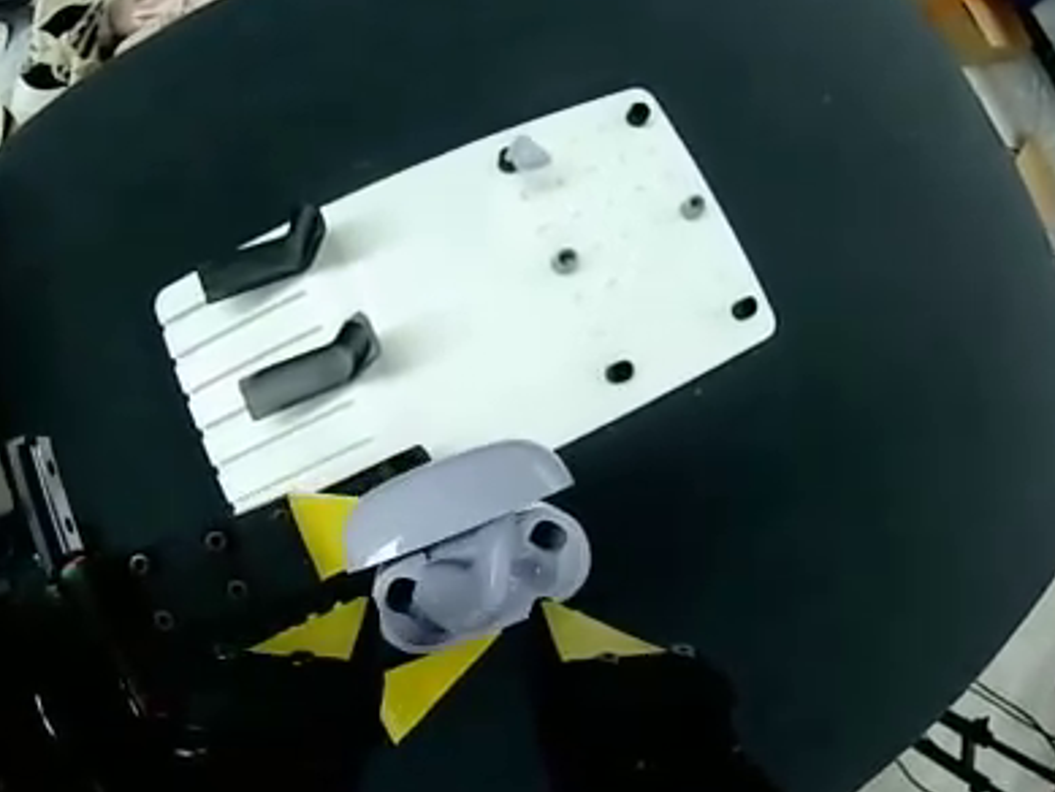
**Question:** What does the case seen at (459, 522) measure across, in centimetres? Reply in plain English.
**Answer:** A grasp on the case seen at (459, 522) requires a jaw opening of about 4.2 centimetres.

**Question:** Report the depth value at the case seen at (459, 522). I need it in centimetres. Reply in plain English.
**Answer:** From the lens, the case seen at (459, 522) is about 10.3 centimetres away.

